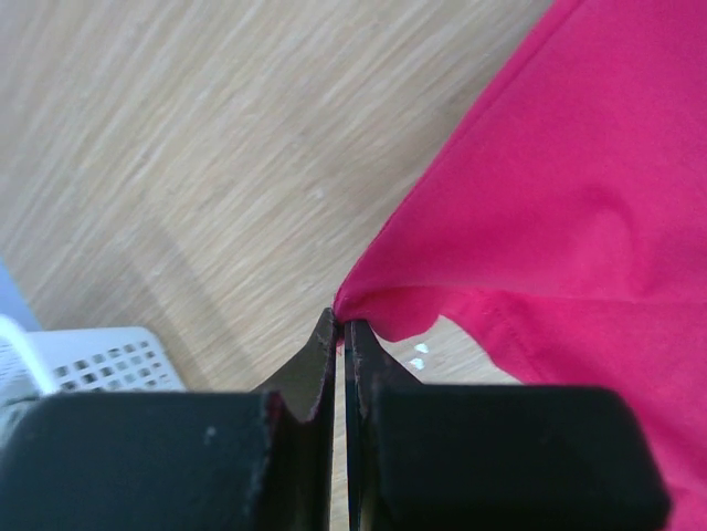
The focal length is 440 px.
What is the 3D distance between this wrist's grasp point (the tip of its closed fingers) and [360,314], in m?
0.007

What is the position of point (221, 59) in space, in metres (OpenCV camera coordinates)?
(-0.085, -0.133, 0.274)

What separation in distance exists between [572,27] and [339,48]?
0.119m

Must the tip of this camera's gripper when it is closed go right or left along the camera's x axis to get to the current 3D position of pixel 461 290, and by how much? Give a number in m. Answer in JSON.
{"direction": "right", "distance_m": 0.056}

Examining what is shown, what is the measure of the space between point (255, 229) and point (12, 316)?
33.2cm

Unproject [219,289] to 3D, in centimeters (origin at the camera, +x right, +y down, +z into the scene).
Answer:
(-9.8, 1.5, 31.3)

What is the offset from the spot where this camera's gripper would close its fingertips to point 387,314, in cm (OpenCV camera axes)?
(1.7, 0.1, 2.7)

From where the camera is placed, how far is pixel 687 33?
0.166 meters

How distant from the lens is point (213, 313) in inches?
12.62

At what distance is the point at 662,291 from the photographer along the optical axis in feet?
0.595

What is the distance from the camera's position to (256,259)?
0.294 metres

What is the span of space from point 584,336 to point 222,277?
9.09 inches

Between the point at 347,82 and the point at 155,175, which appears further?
the point at 155,175

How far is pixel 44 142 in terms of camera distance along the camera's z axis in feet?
1.199

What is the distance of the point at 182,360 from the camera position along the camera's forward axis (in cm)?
34.5

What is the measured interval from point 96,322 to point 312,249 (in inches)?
9.38

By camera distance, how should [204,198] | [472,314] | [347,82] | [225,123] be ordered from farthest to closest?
[204,198] > [225,123] > [347,82] > [472,314]

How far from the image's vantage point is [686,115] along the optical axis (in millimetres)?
168

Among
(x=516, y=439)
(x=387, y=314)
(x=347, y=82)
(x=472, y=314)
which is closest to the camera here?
(x=516, y=439)

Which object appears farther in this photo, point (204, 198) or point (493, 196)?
point (204, 198)

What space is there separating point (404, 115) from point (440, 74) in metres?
0.027

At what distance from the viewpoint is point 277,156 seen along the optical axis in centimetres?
27.1

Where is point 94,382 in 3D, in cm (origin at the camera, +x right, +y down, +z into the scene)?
(-16.6, 7.3, 27.3)

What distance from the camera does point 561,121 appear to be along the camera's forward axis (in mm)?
184

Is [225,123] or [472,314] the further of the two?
[225,123]

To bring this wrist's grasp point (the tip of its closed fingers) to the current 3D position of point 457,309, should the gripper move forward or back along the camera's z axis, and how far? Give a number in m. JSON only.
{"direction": "forward", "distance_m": 0.073}

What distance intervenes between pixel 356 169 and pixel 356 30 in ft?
0.244
